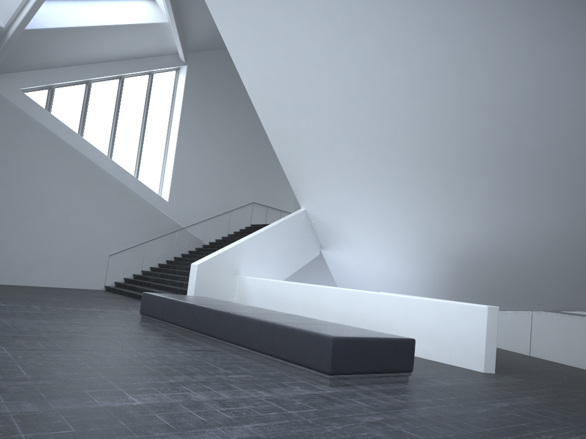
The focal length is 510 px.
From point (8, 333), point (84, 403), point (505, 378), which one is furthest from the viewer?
point (505, 378)

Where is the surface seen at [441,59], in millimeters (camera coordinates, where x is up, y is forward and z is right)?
(2771, 8760, 2563)

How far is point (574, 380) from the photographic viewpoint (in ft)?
28.4

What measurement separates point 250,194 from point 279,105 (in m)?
10.8

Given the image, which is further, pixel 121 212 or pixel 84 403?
pixel 121 212

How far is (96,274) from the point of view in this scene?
59.8 feet

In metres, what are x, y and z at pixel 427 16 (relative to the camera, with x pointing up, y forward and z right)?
(3.34, 8.34, 2.22)

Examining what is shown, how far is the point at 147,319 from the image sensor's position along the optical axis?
9986 mm

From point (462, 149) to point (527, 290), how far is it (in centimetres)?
402

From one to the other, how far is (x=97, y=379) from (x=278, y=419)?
189 cm

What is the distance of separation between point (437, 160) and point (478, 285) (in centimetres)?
414

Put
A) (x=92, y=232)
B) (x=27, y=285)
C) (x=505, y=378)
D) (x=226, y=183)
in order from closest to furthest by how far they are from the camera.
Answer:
(x=505, y=378), (x=27, y=285), (x=92, y=232), (x=226, y=183)

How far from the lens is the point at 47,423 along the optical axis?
11.4 ft

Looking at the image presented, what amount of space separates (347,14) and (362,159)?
13.6 ft

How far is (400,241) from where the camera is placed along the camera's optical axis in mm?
14598

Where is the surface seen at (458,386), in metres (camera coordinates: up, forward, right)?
(-2.23, 6.77, 2.20)

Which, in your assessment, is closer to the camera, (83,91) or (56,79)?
(56,79)

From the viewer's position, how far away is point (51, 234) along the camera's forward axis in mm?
16837

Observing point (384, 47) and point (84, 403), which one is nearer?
point (84, 403)

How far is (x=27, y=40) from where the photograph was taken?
14728 millimetres

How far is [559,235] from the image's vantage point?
964cm

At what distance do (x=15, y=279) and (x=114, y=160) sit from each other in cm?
570

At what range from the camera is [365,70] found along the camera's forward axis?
10469 millimetres
